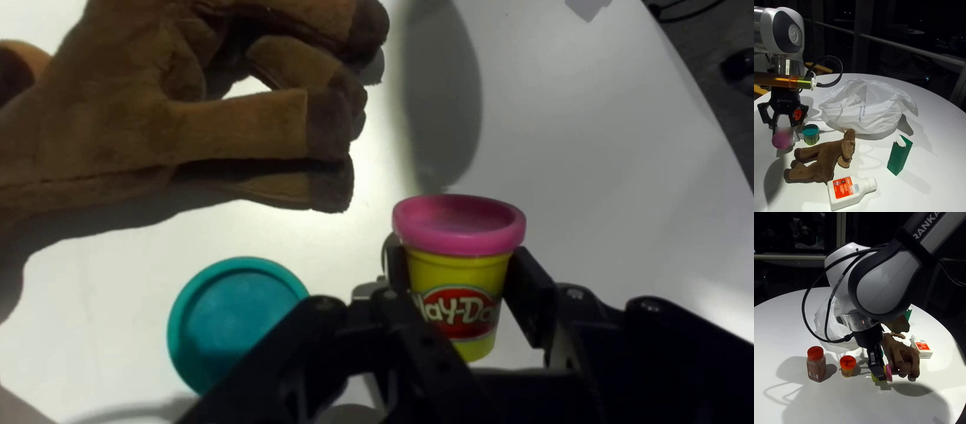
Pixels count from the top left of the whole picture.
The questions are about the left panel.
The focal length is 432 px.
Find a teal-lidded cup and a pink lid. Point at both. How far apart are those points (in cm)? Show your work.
Teal-lidded cup: pixel (232, 330), depth ≈ 15.7 cm
Pink lid: pixel (460, 232), depth ≈ 15.1 cm
Offset in the image plane ≈ 8.9 cm
Depth offset = 15.7 - 15.1 = 0.6 cm
Straight-line distance = √(offset in the image plane² + depth offset²) = √(8.9² + 0.6²) = 8.9 cm
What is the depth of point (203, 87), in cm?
18.4
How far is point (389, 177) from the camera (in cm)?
21.8
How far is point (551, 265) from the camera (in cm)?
22.1
